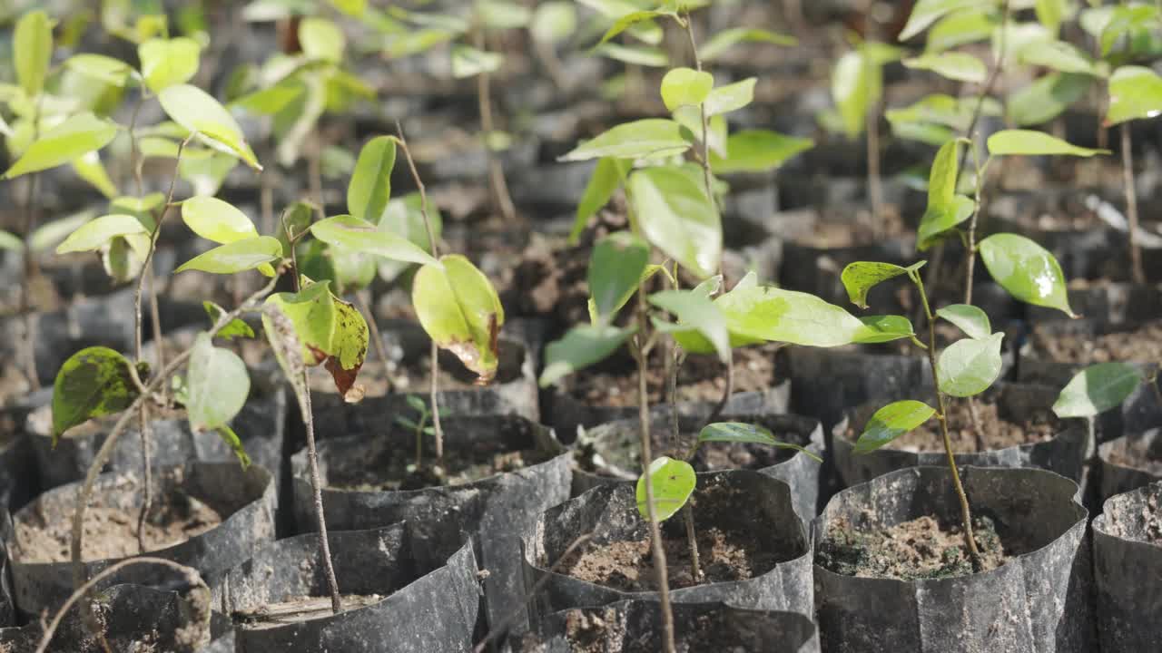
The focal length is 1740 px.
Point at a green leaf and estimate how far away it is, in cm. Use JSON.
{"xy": [460, 311], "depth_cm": 62.6}
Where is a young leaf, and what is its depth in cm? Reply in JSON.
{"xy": [747, 436], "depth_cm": 65.7}
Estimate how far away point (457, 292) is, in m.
0.626
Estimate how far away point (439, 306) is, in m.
0.624
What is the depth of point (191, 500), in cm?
80.1
